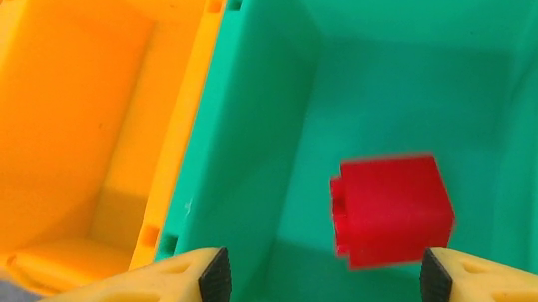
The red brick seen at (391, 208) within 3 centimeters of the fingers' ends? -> No.
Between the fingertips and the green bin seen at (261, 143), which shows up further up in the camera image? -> The green bin seen at (261, 143).
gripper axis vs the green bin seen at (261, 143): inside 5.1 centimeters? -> Yes.
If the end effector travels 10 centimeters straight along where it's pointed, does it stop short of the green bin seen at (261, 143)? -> No.
